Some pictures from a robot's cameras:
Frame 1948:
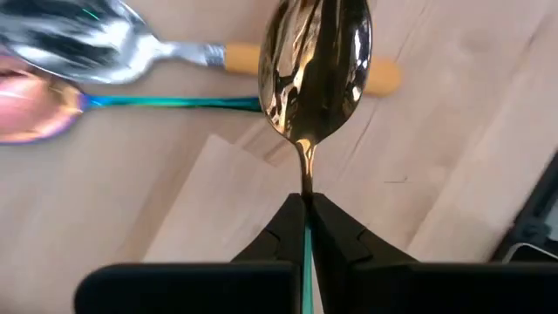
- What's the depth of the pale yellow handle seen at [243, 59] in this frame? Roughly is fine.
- I'd say 15 cm.
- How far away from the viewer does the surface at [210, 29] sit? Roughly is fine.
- Roughly 15 cm from the viewpoint.
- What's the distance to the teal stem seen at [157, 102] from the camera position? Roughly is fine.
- Maybe 15 cm.
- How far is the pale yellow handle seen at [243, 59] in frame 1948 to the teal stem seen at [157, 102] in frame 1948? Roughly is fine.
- 5 cm or so.
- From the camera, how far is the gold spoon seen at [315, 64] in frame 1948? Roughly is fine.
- Approximately 9 cm.
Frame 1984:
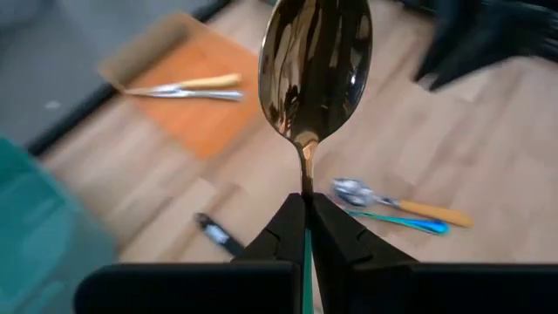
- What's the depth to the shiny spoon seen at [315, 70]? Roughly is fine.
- It's roughly 10 cm from the lens.
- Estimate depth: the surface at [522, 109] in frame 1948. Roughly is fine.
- 18 cm, roughly.
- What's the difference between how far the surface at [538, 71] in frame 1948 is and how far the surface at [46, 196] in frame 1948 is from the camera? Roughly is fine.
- It's 3 cm deeper.
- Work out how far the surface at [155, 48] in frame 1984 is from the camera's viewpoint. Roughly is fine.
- Roughly 54 cm from the viewpoint.
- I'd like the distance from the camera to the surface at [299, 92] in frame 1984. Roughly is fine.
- Its depth is about 10 cm.
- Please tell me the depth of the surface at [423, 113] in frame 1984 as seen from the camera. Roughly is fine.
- Roughly 47 cm from the viewpoint.
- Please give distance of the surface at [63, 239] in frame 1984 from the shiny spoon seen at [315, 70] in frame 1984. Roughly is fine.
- 47 cm or so.
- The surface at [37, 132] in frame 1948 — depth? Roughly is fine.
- I'd estimate 14 cm.
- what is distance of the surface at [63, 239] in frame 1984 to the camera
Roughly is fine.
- The surface at [63, 239] in frame 1984 sits about 41 cm away.
